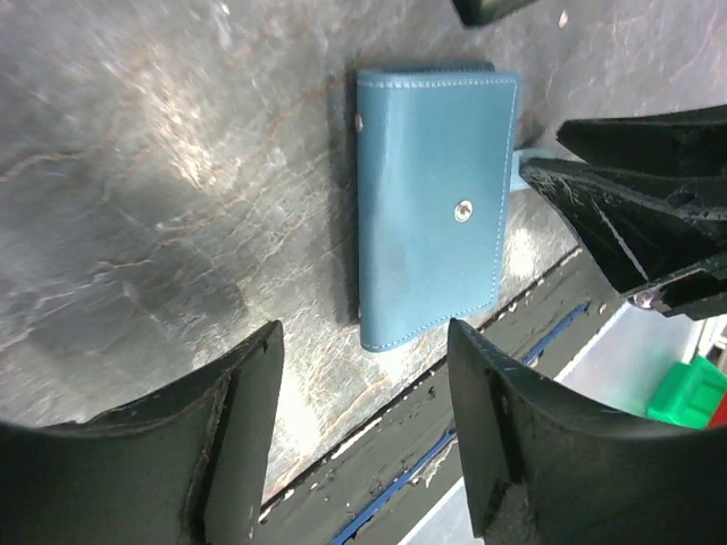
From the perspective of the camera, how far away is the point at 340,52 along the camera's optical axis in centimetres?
14.4

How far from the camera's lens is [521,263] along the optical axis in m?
0.274

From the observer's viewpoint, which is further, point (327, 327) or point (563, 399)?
point (327, 327)

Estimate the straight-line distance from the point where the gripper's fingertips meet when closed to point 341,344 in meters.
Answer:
0.045

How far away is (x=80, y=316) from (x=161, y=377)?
3.3cm

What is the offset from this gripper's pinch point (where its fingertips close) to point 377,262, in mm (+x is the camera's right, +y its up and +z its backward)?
(5, 24, -14)

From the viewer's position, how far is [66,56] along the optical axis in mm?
99

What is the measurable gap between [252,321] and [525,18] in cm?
17.7

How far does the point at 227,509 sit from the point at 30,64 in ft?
0.339

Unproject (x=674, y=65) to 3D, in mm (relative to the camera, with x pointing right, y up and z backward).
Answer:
(223, 153, -323)

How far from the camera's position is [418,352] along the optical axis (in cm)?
23.3

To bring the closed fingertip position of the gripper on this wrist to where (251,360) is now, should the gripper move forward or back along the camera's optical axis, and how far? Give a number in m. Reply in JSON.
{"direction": "back", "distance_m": 0.043}

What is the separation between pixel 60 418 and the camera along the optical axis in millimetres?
126

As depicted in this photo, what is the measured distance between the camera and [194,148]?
124 mm

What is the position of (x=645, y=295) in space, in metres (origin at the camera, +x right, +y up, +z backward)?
(0.125, -0.010, -0.201)

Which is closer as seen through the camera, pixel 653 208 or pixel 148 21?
pixel 148 21

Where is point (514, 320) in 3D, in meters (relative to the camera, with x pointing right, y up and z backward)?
(0.094, -0.031, -0.291)

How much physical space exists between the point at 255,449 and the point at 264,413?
0.011 meters

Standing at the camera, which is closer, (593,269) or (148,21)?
(148,21)

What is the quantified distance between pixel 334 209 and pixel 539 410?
109 millimetres

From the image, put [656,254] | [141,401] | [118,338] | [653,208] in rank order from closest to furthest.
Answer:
[141,401] → [118,338] → [653,208] → [656,254]

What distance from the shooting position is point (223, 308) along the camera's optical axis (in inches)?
5.82

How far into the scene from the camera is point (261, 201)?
5.65 inches

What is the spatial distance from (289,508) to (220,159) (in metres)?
0.161

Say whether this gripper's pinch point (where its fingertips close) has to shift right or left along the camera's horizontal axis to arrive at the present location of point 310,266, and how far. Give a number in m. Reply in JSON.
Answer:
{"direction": "left", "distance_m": 0.020}

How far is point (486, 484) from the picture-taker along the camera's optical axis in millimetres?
99

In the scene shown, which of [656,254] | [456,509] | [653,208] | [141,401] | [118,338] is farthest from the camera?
[456,509]
